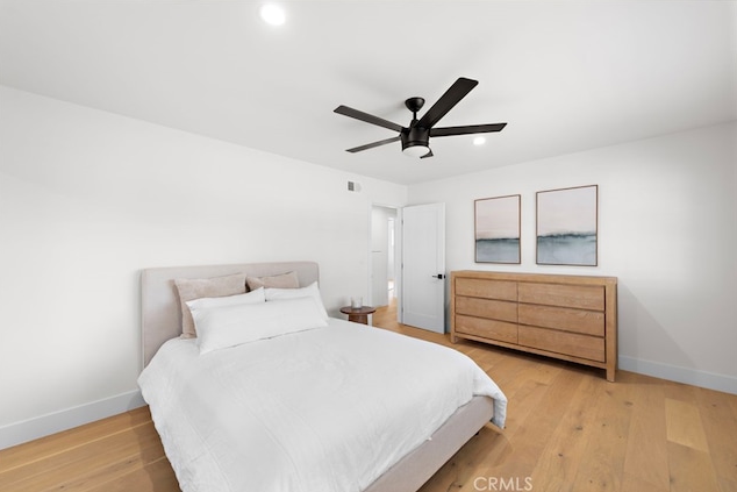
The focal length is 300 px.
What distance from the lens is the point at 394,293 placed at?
7815 millimetres

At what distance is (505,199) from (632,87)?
2.06 m

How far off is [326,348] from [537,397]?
195 cm

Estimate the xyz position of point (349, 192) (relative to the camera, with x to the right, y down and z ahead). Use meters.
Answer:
(-0.28, -0.76, 4.32)

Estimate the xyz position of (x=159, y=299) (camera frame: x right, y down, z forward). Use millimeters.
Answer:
(-1761, 452, 2542)

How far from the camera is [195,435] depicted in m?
1.38

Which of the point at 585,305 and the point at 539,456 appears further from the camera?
the point at 585,305

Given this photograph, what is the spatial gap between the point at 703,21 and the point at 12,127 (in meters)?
4.13

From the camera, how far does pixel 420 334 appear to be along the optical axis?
4558 millimetres

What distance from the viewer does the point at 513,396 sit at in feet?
8.84

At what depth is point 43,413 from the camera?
2.15 metres

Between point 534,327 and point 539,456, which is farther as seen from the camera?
point 534,327

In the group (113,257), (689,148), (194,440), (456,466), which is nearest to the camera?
(194,440)

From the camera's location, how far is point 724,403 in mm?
2541

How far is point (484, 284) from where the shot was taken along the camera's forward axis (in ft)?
12.7

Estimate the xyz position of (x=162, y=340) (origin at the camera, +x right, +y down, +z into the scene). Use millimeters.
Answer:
(-1743, 796, 2544)

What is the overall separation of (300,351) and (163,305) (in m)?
1.36

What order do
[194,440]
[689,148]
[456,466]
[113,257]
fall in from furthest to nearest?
[689,148]
[113,257]
[456,466]
[194,440]

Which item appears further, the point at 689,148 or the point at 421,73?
the point at 689,148

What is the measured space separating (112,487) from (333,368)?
1353 mm

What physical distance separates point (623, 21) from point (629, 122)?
1595 mm

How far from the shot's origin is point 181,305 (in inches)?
101

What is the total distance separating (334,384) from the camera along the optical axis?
162 centimetres
